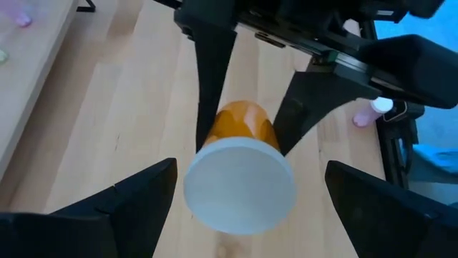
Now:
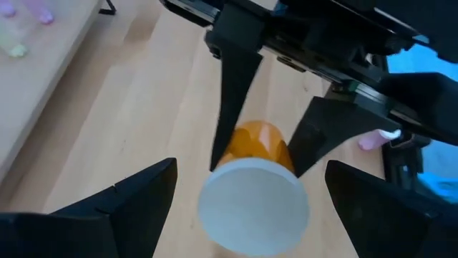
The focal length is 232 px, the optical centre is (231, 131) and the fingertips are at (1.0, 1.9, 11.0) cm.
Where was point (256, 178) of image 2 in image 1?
[241, 157]
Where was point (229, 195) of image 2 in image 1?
[212, 178]
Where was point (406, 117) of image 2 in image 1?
[388, 84]
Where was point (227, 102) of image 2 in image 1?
[205, 83]
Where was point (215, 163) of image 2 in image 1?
[200, 146]
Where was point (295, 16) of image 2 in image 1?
out of view
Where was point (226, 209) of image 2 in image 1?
[212, 193]
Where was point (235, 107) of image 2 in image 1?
[214, 88]
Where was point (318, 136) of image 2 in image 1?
[301, 111]
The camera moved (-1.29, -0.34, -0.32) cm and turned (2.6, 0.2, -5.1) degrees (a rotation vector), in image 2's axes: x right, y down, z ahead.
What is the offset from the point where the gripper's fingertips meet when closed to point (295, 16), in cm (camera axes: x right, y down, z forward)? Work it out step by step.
Match in image 1: out of view, so can't triangulate
Depth by eye ≈ 10.9 cm
Right of the camera = (x − centre x) × depth ÷ focal length = (295 − 231) × 10.9 ÷ 232 = 3.0 cm
Down from the camera = (y − centre y) × depth ÷ focal length = (16 − 131) × 10.9 ÷ 232 = -5.4 cm
Offset = (right, down, depth) − fingertips = (3.0, -5.4, 10.9) − (1.0, 1.9, 11.0) = (2.0, -7.3, -0.1) cm
Between the fingers? no
